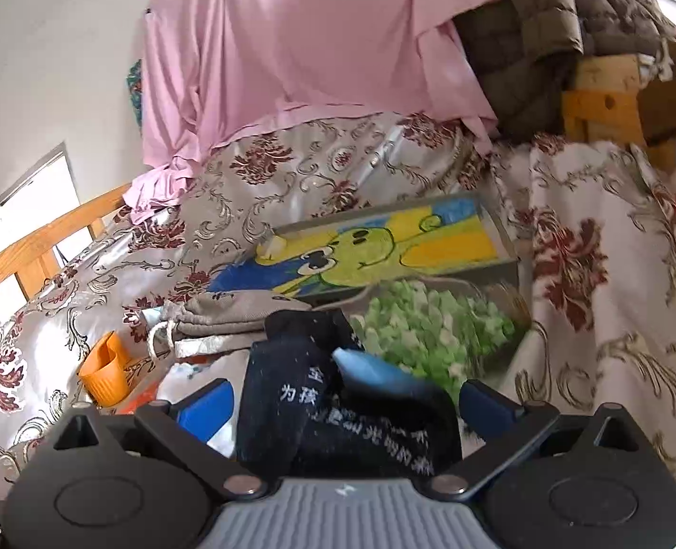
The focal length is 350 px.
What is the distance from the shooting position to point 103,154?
3.973 ft

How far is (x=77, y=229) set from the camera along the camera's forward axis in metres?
0.663

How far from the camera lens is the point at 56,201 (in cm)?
132.9

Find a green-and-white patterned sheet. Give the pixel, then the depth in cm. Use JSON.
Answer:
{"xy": [433, 328], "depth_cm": 23.0}

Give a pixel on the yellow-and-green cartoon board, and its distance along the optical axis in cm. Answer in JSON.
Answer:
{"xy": [376, 252], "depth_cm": 46.7}

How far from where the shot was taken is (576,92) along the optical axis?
0.483 meters

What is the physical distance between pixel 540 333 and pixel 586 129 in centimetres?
53.8

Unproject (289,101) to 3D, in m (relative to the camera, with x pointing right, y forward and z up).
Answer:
(-0.142, 0.933, 0.504)

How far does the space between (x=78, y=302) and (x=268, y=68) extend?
2.836 feet

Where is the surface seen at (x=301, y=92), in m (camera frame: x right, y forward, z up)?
(-0.111, 0.948, 0.541)

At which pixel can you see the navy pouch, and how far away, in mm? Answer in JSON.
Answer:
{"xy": [333, 418], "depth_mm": 147}

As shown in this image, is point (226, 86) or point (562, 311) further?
point (226, 86)

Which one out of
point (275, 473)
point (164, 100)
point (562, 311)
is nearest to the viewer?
point (275, 473)

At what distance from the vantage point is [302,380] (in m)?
0.161

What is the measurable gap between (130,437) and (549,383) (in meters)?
0.235

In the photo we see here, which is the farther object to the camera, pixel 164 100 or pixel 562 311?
pixel 164 100

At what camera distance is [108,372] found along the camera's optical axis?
0.280 meters

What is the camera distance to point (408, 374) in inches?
6.55

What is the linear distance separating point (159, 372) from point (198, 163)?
80.3 centimetres

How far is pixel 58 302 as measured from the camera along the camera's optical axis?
392 millimetres
